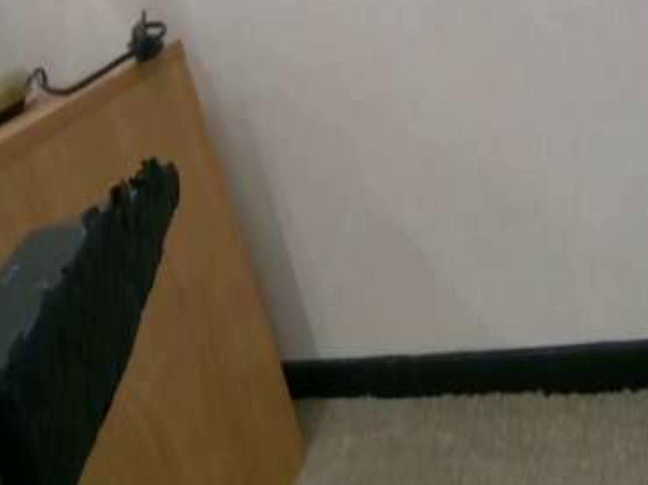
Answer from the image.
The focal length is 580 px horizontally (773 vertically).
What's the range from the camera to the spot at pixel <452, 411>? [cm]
Somewhere near 74.4 cm.

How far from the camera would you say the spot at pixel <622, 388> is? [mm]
I'd estimate 657 mm.

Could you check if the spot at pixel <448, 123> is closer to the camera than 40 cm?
no

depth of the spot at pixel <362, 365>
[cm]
Maybe 80.4 cm.

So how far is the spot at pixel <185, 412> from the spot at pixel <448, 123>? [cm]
They're about 36.1 cm apart.

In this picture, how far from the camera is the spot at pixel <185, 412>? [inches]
23.8 in.

